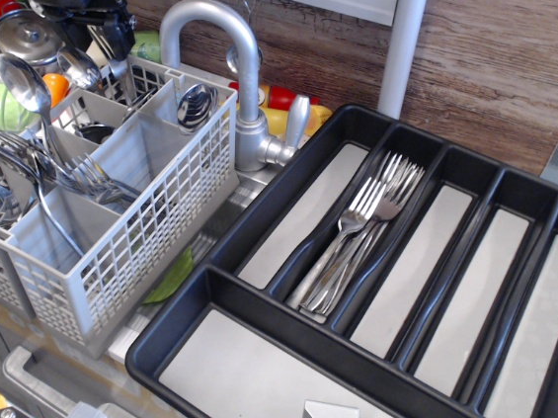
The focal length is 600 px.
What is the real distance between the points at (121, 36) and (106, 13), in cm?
2.6
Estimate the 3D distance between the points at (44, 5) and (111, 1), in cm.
7.9
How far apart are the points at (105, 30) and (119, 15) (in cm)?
1.9
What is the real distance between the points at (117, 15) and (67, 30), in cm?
6.5
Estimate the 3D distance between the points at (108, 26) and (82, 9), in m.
0.027
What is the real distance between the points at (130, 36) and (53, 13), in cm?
7.5
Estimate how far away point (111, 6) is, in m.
0.542
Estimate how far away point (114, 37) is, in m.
0.564
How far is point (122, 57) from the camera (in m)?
0.589
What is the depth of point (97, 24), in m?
0.572
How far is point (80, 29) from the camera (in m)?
0.606
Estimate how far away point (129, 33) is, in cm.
59.0
